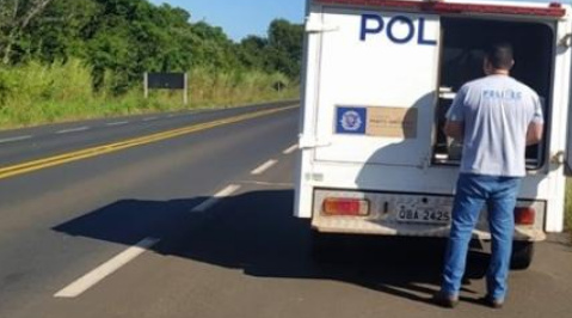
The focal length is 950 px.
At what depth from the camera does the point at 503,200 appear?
7.08 metres

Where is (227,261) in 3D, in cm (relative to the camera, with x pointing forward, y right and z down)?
(862, -53, 93)

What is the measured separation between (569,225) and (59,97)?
32.1 meters

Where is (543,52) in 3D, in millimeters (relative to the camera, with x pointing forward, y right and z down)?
(9228, 2487, -1030)

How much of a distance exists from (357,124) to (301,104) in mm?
476

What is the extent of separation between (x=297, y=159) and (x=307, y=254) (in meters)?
1.51

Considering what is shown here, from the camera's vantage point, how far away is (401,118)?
24.8 feet

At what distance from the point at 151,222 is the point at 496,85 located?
4904 millimetres

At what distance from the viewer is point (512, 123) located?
6.96 metres

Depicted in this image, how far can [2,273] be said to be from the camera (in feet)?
25.8

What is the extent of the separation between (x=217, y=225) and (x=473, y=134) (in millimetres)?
4262

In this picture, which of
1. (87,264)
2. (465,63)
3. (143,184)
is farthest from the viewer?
(143,184)

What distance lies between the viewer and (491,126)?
22.8ft

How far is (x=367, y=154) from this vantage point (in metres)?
7.62

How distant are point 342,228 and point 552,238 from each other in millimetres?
3750

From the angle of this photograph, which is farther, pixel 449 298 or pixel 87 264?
pixel 87 264

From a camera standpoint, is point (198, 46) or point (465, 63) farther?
point (198, 46)

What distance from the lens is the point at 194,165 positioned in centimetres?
1700

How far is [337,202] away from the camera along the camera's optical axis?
25.1 feet

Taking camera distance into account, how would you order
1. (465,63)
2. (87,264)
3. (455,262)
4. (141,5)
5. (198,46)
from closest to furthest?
1. (455,262)
2. (87,264)
3. (465,63)
4. (141,5)
5. (198,46)

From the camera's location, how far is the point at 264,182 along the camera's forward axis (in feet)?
48.2

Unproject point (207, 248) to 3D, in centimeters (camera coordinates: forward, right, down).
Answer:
(922, -77, 86)

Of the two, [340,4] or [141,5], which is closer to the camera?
[340,4]
